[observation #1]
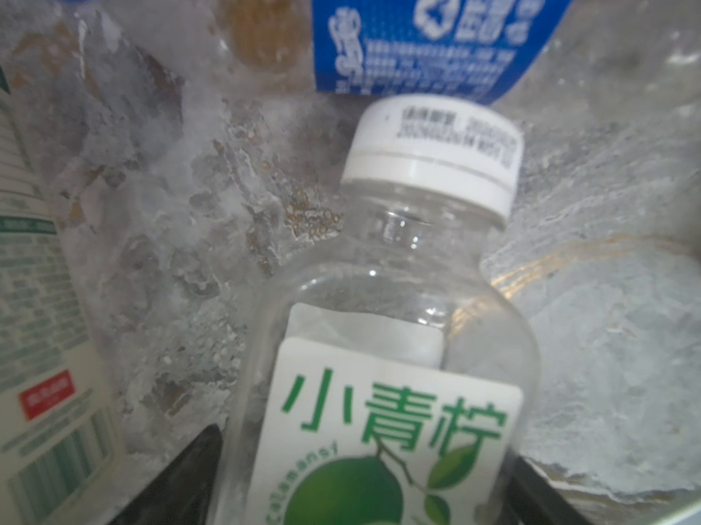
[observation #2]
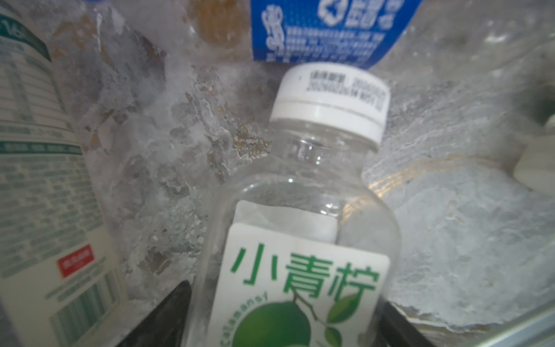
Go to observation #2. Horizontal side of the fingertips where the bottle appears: left
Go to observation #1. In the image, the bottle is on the left.
